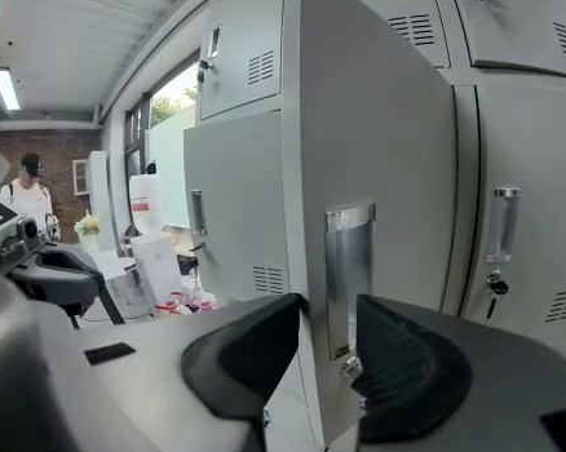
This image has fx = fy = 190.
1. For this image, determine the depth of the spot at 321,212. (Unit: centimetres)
9.9
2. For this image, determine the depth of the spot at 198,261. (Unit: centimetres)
51.0
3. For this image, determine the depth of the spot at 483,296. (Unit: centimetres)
19.5
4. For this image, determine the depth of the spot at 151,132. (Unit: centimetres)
238.2
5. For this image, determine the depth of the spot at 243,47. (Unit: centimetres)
34.7
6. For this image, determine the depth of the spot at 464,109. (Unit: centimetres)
16.0
